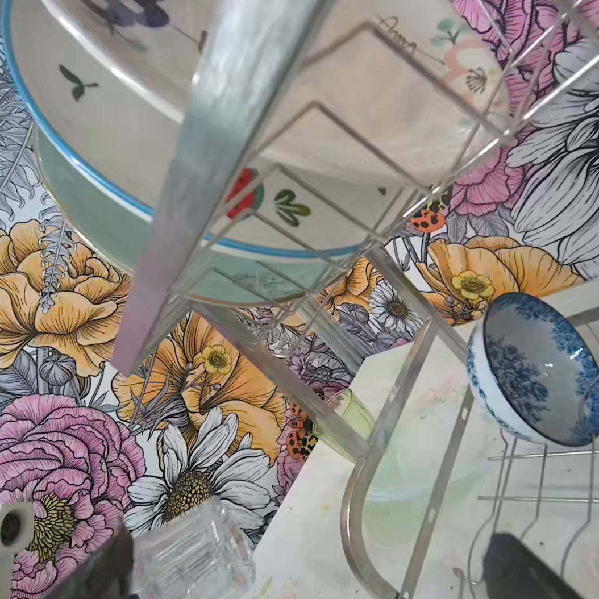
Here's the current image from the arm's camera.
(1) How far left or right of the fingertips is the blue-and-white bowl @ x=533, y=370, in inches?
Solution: 8.0 in right.
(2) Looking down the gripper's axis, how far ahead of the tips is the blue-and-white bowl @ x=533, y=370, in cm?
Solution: About 22.6 cm.
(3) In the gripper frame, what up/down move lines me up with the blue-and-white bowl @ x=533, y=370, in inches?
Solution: 3.5 in down.
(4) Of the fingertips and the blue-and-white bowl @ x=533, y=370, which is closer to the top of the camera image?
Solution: The blue-and-white bowl @ x=533, y=370.
